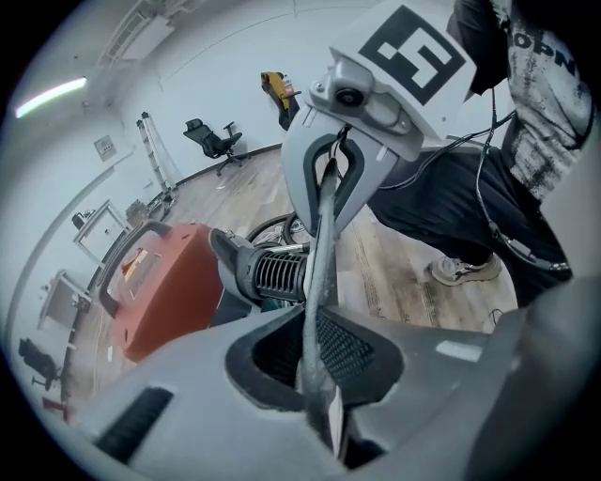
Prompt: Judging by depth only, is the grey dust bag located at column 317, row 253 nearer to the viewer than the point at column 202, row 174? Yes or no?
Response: yes

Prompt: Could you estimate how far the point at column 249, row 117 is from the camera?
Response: Maybe 191.4 centimetres.

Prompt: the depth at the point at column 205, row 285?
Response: 13.1 centimetres, roughly.

